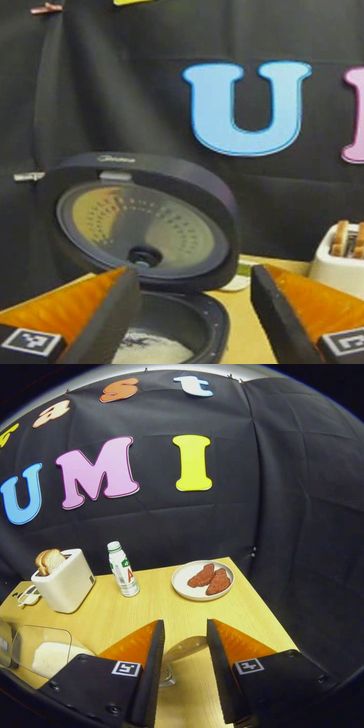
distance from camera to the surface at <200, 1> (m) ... 0.810
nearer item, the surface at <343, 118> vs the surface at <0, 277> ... surface at <343, 118>
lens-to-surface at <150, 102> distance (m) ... 0.940
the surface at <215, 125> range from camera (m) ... 0.868
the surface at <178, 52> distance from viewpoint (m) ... 0.868
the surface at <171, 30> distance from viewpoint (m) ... 0.864
